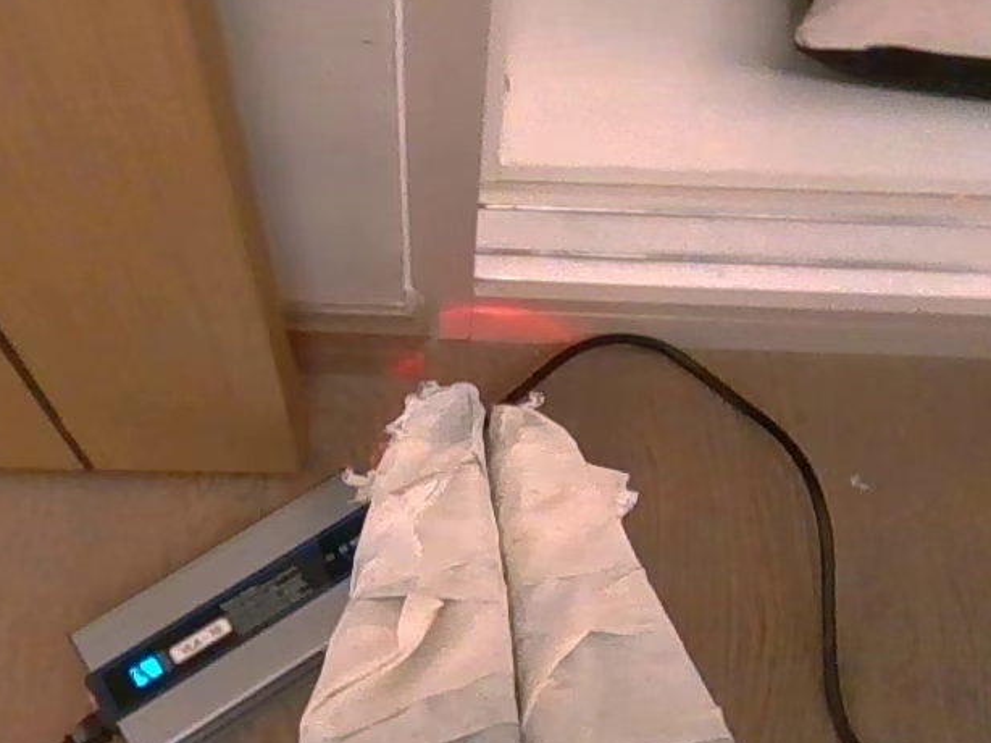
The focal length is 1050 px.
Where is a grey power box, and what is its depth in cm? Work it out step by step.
Pixel: (218, 635)
Endpoints: (201, 557), (279, 687)
Size in pixels = √((279 - 201)² + (687 - 557)²) = 152 px
True size ≈ 10.4 cm
Distance from the camera = focal length × true size / size in pixels = 1050 × 10.4 / 152 = 71.8 cm
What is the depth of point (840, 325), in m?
0.801
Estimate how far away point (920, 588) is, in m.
0.745
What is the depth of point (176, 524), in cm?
78.7
